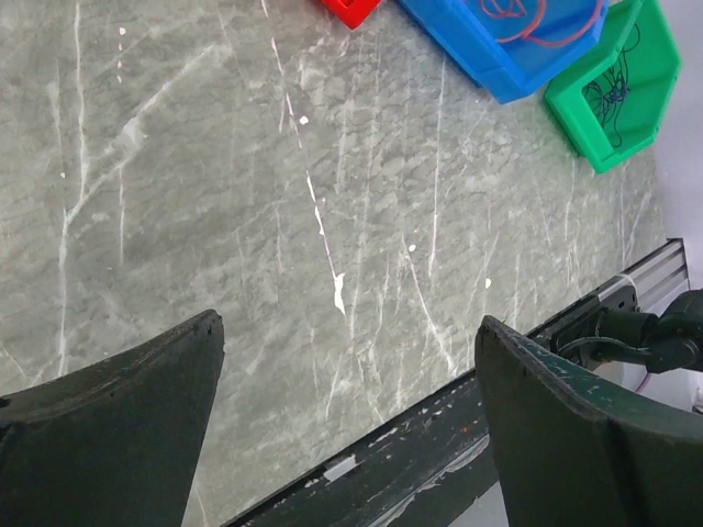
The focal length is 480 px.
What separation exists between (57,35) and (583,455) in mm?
326

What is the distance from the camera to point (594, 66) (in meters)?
0.48

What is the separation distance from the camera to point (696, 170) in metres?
0.69

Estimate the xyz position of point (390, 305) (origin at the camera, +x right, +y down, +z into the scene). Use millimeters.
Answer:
(34, 36, 405)

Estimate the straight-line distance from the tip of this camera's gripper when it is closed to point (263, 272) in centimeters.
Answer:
20.1

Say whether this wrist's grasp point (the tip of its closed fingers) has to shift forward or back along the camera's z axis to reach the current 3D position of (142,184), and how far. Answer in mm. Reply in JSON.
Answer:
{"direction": "forward", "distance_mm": 147}

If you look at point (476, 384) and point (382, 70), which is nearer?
point (382, 70)

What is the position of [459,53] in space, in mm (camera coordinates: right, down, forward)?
(95, -184, 412)

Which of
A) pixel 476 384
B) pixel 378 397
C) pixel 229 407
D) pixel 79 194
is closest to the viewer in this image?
pixel 79 194

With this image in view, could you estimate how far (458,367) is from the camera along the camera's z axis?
1.482 ft

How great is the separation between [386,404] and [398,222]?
0.16m

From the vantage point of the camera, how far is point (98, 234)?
28.3 centimetres

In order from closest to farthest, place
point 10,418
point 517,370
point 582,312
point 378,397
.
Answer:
point 10,418 < point 517,370 < point 378,397 < point 582,312

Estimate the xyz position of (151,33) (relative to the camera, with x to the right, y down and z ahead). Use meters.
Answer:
(-0.125, -0.144, 0.300)

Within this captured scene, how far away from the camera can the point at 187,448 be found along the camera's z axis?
4.71 inches

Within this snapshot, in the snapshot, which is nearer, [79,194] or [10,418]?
[10,418]

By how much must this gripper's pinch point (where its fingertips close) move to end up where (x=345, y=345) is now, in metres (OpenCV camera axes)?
(-0.004, 0.047, 0.230)

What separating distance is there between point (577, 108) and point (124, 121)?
17.41 inches

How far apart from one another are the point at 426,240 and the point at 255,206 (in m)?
0.17

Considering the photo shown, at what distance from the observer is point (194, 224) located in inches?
12.36

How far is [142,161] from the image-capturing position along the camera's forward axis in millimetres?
296

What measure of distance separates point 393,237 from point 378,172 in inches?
2.22

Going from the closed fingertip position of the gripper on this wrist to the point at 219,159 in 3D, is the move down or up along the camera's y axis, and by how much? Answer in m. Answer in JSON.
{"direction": "up", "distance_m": 0.088}

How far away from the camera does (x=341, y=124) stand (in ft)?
1.24

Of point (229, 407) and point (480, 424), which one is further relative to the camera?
point (480, 424)

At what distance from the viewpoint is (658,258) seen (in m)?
0.70

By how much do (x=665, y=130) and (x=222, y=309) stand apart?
0.73m
